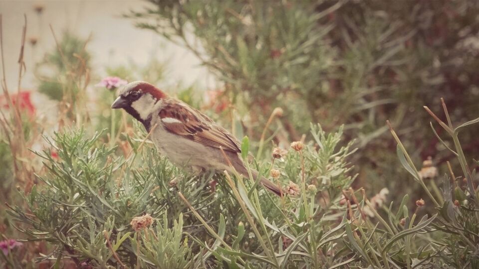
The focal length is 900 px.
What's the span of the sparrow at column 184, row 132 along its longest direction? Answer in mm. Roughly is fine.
149
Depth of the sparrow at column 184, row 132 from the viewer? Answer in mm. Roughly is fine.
704
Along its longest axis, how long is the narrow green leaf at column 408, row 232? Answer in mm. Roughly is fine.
40
